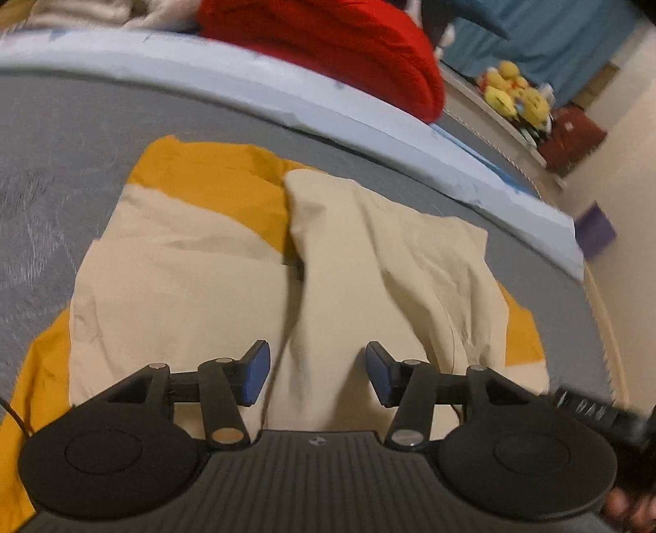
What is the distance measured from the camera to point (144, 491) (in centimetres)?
3.8

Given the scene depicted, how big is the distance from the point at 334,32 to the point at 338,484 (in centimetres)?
52.4

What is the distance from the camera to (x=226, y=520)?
0.120ft

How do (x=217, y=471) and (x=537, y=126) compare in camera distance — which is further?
(x=537, y=126)

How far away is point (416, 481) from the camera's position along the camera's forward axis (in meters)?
0.047

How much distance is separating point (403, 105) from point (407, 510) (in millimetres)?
569

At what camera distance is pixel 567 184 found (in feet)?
3.486

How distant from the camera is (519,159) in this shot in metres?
1.039

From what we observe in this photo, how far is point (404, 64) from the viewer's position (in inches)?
15.72

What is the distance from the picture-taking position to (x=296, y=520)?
0.127 ft

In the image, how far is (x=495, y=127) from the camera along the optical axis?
0.965 metres

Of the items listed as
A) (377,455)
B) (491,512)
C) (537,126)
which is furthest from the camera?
(537,126)

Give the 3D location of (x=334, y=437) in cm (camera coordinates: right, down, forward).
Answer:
(0.2, 3.7, 6.2)

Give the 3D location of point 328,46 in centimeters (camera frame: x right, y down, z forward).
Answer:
(0.7, -36.3, 38.5)

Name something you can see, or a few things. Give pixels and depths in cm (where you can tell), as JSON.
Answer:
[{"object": "red folded blanket", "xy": [328, 44], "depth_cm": 38.3}, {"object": "pale blue folded sheet", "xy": [245, 85]}, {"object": "blue curtain", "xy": [545, 37]}, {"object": "grey quilted bed cover", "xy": [49, 135]}]

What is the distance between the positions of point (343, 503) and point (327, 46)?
52.9 centimetres
